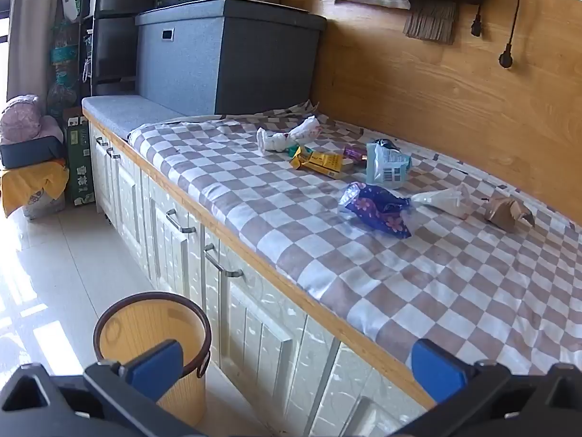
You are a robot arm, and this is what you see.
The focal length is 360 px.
Operator: The brown paper scrap vs the desk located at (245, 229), which is nearer the lens?
Robot: desk
Operator: The checked cloth vs the yellow carton, which is nearer the lens?
Robot: checked cloth
Operator: The purple wrapper vs the crumpled white tissue, which is nearer the lens?
Robot: purple wrapper
Operator: What does the purple wrapper measure lengthwise in inches? Just the number.
Robot: 3.8
Operator: In the actual world, the desk is how far from the wooden back panel located at (531, 105) in inches? Just the number.
Robot: 27.1
